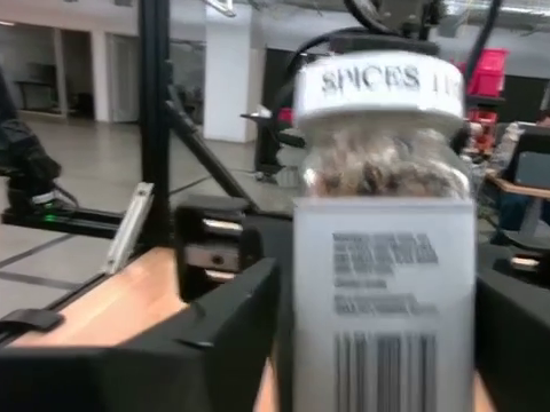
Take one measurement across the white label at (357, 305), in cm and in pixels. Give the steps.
True size ≈ 4.0 cm
Edge pixels: (295, 305), (473, 305)
Size in the image = 473 − 295 = 178 px
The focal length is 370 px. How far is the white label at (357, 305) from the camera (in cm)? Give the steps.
Distance from the camera = focal length × true size ÷ size in the image = 370 × 4.0 ÷ 178 = 8.3 cm
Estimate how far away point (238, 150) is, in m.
4.566
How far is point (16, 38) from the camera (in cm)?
438.6
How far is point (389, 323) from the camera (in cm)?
8.0
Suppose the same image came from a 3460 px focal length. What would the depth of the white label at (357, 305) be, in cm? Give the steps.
Distance from the camera = focal length × true size ÷ size in the image = 3460 × 4.0 ÷ 178 = 77.8 cm
